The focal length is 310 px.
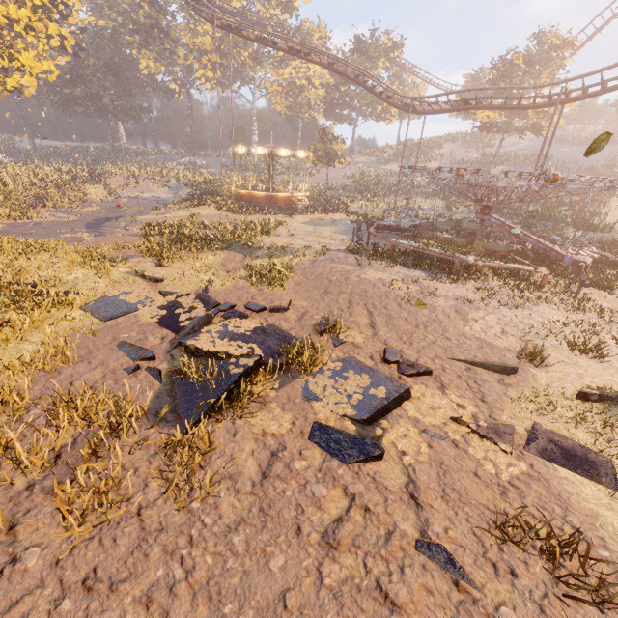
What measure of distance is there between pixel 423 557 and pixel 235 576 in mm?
2105

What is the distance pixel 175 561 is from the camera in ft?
11.0

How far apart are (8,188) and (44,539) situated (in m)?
28.1

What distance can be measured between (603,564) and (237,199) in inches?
1253

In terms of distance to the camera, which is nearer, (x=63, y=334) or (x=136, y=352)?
(x=136, y=352)

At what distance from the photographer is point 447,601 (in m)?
3.19

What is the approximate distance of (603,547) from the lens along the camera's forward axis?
3.76 metres

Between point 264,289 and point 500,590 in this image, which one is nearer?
point 500,590

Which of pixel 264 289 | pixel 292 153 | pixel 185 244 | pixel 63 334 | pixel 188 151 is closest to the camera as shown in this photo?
pixel 63 334

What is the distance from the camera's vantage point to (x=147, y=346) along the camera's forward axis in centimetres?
708

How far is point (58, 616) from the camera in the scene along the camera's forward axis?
2889 millimetres

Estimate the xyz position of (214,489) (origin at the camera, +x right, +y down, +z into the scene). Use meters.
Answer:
(-1.25, 2.39, 4.11)

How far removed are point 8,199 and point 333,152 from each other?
3417cm

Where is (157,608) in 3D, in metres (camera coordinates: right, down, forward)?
(-1.46, 2.89, 2.98)

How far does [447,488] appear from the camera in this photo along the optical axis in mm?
4344

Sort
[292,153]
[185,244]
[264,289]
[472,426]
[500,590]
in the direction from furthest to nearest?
[292,153], [185,244], [264,289], [472,426], [500,590]

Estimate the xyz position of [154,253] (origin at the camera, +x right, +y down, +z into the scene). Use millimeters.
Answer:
(-5880, -2120, 11797)

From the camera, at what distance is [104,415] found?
202 inches

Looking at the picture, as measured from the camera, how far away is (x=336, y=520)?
3.84 metres

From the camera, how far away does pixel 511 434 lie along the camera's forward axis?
5242mm

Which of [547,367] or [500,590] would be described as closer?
[500,590]

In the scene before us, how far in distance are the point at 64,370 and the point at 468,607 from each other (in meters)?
7.35

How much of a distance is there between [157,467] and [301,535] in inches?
86.2
